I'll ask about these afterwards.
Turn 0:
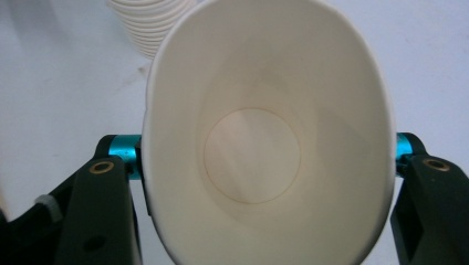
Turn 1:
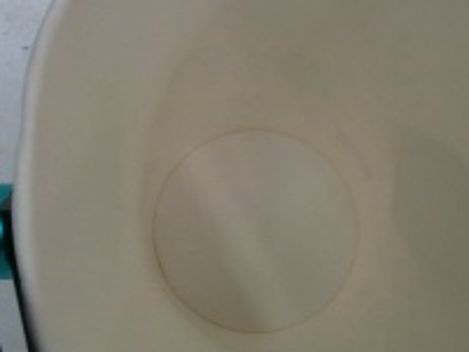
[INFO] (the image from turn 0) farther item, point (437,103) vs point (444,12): point (444,12)
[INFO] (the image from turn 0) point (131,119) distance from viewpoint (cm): 21.0
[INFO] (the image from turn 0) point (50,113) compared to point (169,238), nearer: point (169,238)
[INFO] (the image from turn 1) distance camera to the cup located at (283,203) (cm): 12.6
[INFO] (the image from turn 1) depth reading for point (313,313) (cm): 11.7
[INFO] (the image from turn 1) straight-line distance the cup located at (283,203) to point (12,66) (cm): 8.6
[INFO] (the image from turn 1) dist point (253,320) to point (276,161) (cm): 3.9
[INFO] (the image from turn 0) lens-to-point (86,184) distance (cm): 6.0
